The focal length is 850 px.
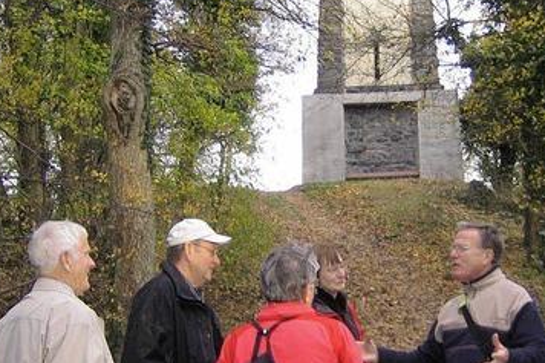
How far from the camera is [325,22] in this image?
9.91 m

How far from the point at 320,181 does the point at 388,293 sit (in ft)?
34.3

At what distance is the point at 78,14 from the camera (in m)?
9.81

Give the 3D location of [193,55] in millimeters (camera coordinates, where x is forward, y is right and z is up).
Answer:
(11091, -1015, 1627)

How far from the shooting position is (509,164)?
17.9 meters

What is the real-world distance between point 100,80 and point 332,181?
14.3 m

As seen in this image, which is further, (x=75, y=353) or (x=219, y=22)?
(x=219, y=22)

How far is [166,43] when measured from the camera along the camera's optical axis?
9.82 metres

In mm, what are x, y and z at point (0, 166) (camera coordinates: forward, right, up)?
(13424, -4139, 241)

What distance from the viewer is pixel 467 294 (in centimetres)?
396

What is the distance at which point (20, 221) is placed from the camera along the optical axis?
9.15 m

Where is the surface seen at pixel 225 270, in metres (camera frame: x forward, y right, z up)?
(14.09, -0.76, -1.45)

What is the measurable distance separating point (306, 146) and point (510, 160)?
8577 mm

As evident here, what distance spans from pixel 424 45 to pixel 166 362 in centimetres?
1238

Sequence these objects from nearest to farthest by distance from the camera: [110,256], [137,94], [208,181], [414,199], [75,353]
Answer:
[75,353]
[137,94]
[110,256]
[208,181]
[414,199]

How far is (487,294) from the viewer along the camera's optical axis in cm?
386

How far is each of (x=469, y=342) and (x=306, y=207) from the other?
18390mm

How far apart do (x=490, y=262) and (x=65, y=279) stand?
1879mm

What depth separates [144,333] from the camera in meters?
3.79

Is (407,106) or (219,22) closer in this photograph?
(219,22)

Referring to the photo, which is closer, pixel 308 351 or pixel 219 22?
pixel 308 351

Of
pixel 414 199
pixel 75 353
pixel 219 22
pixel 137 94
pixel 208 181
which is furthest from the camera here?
pixel 414 199

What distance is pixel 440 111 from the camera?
1995cm
